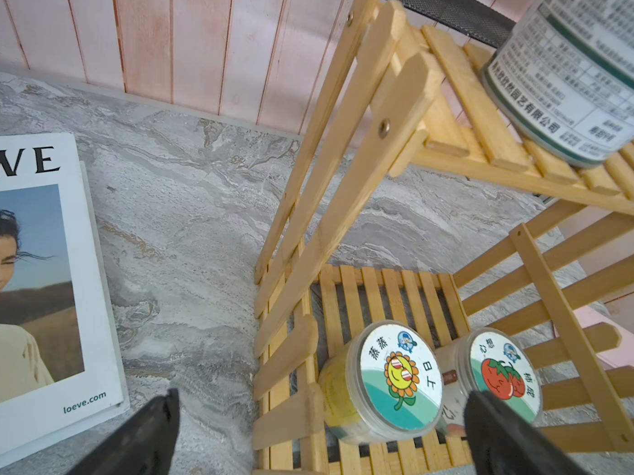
- How much approach distance remains between the fingertips and the tomato-lid jar at <482, 361>?
- approx. 13.1 cm
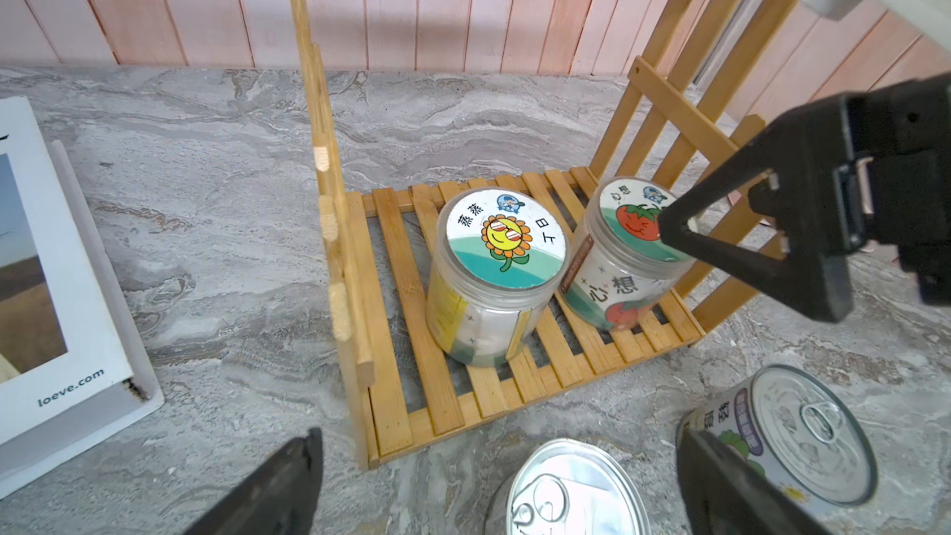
- How much approach distance remains between the fingertips and the sunflower-lid jar at <500, 243>?
- approx. 13.3 cm
